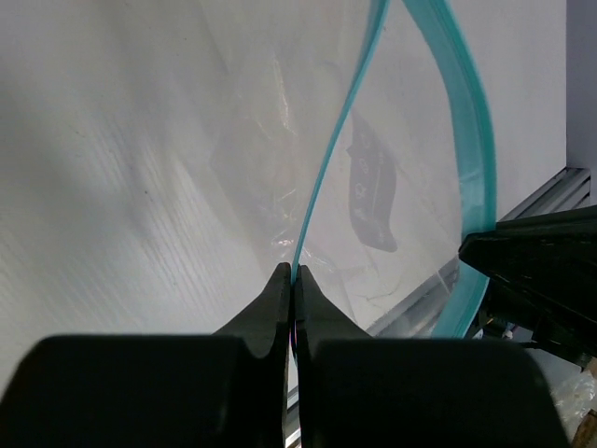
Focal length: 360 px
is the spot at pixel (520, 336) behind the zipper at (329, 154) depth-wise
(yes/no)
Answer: yes
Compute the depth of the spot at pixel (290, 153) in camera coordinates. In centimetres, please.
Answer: 28.1 centimetres
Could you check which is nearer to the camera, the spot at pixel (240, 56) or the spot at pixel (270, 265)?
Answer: the spot at pixel (240, 56)
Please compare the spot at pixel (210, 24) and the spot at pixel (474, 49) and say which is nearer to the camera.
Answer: the spot at pixel (210, 24)
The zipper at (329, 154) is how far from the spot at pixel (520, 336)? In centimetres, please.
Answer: 42.3 centimetres
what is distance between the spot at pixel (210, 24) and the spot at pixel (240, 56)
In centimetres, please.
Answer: 2.6 centimetres
